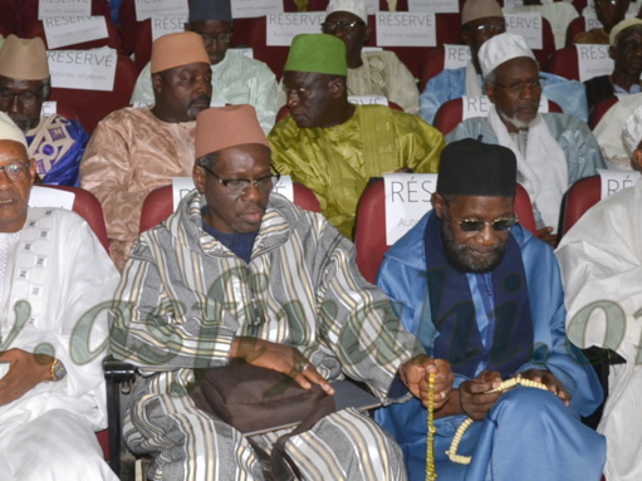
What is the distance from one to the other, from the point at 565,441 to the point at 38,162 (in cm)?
228

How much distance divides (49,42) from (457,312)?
4.31 meters

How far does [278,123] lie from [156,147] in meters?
0.52

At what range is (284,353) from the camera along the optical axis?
2749 millimetres

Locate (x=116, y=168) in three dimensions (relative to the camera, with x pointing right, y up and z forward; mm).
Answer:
(-754, 265, 4035)

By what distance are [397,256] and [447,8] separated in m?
5.20

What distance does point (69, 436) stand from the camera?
8.61ft

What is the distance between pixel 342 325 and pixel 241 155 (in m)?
0.52

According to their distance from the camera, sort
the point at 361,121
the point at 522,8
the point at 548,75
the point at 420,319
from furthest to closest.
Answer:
the point at 522,8 → the point at 548,75 → the point at 361,121 → the point at 420,319

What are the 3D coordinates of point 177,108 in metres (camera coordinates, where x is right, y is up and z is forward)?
(-0.55, 0.51, 4.22)

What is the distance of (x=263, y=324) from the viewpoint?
292 cm

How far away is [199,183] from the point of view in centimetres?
304

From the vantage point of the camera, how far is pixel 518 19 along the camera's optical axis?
7318 mm

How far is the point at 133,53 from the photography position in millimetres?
7012

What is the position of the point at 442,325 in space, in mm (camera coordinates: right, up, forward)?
(325, -230, 3012)

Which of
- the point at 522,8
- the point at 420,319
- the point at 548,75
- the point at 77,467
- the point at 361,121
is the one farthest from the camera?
the point at 522,8

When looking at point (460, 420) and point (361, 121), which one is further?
point (361, 121)

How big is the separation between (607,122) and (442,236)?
1988 mm

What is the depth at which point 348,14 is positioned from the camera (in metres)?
5.84

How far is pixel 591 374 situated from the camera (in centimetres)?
291

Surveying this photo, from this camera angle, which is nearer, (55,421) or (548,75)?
(55,421)

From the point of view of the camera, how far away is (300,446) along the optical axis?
2.70 meters

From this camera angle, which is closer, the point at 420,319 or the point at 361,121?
the point at 420,319
